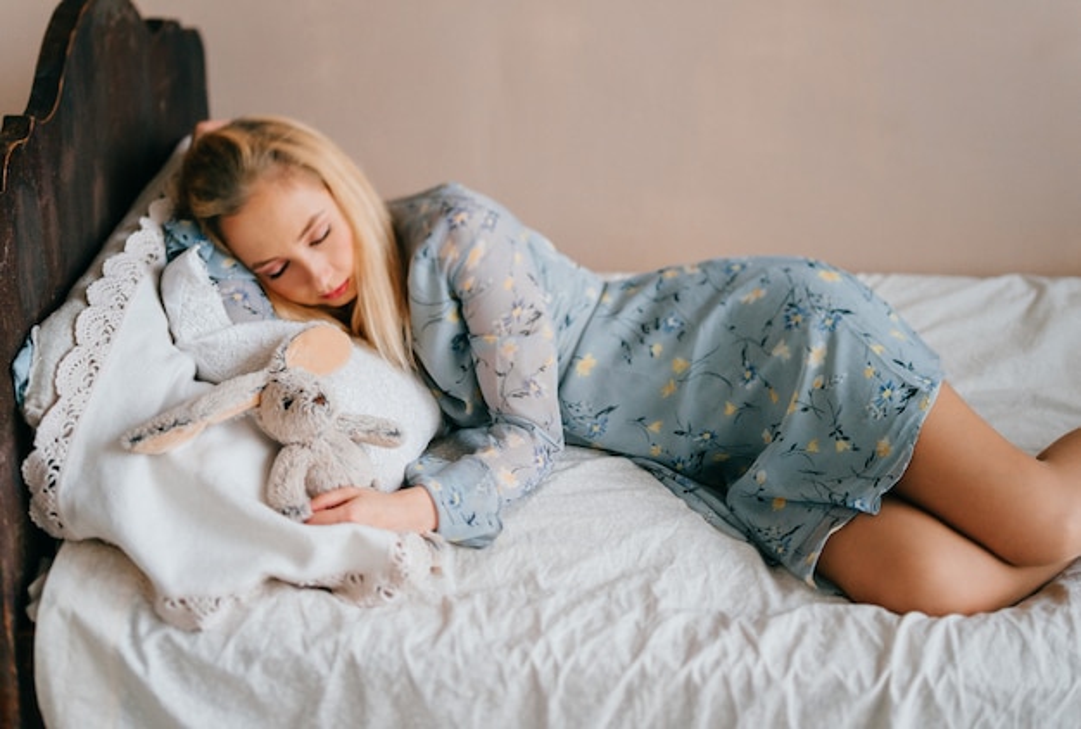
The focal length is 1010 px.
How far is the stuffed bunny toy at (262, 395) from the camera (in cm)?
110.4
